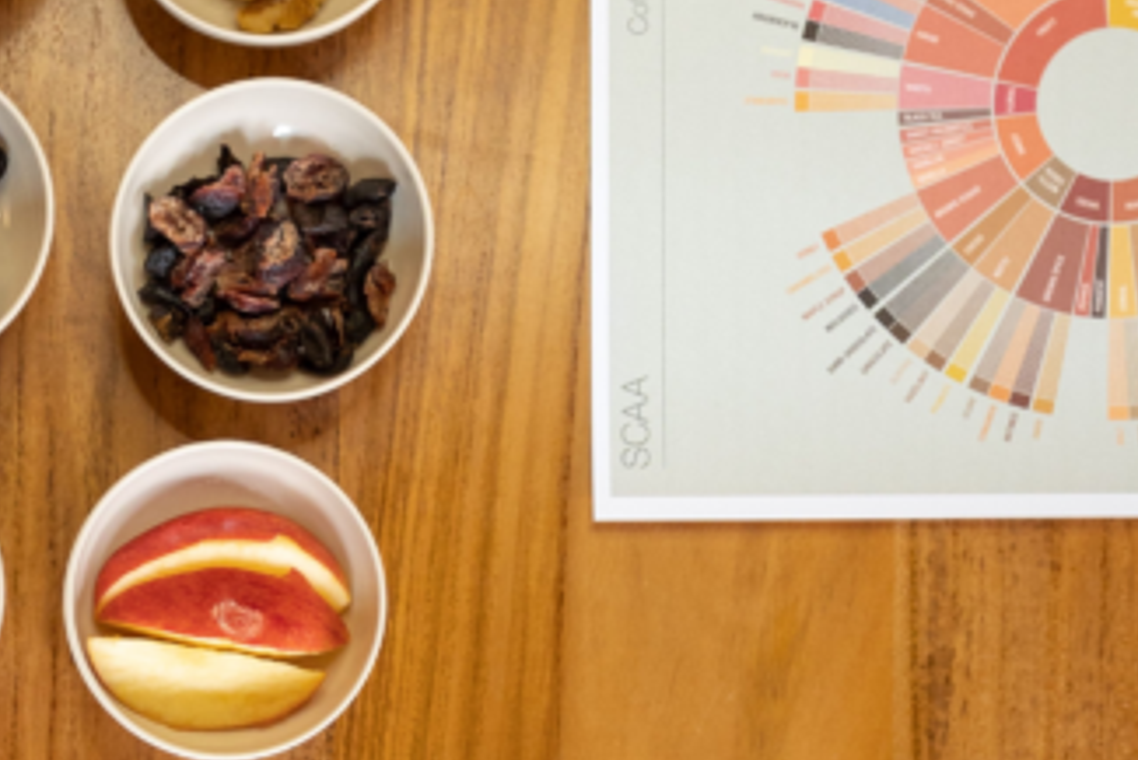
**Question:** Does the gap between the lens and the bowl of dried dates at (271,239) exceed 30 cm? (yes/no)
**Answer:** yes

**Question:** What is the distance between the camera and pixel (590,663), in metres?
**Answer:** 0.564 m

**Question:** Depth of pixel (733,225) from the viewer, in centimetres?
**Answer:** 56.4 cm

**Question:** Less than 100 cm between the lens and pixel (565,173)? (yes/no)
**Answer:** yes

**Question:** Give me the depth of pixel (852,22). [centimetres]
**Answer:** 56.4 cm

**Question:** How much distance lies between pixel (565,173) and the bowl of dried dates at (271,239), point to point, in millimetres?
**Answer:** 83 mm

